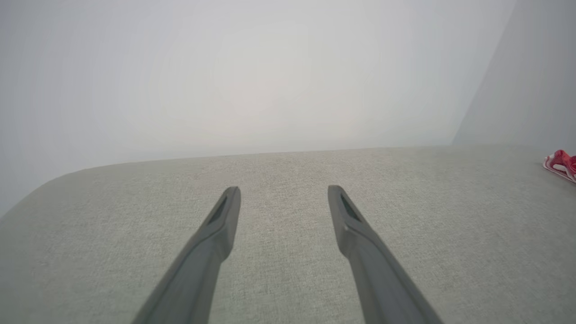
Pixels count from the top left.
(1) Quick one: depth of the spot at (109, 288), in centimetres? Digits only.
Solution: 18.6
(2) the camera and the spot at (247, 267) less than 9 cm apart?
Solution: no
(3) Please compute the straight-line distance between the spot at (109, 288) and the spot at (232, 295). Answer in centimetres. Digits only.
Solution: 11.1
